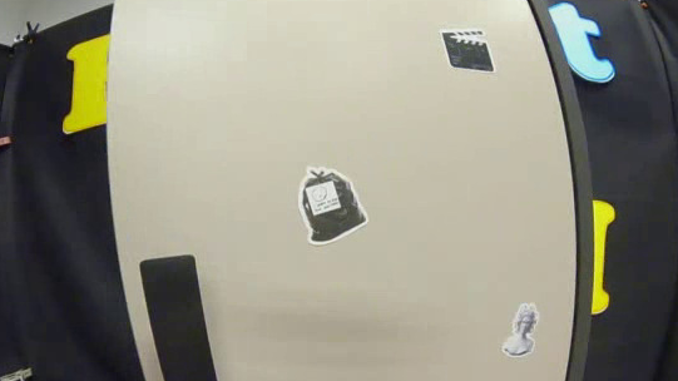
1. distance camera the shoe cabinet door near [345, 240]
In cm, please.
~27.3 cm
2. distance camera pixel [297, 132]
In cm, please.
~27.6 cm
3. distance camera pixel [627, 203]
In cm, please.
~82.5 cm
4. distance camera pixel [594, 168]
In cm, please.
~83.9 cm
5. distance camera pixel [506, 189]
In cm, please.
~29.9 cm
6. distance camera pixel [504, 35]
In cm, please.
~31.5 cm
